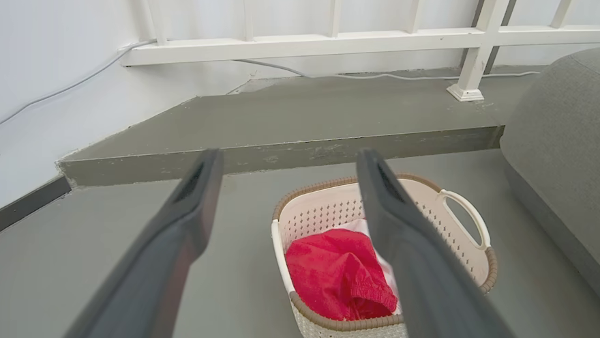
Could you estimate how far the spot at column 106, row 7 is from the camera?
Its depth is about 61.8 cm.
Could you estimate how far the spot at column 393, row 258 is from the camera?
Its depth is about 8.1 cm.
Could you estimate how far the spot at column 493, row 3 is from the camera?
Its depth is about 79.2 cm.
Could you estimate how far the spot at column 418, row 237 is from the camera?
Its depth is about 7.5 cm.
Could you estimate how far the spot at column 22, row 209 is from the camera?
Its depth is about 65.8 cm.
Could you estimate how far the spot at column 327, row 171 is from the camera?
Its depth is about 81.4 cm.
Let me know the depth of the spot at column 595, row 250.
It's roughly 52.2 cm from the lens.
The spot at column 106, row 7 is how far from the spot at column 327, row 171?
Roughly 59.8 cm.
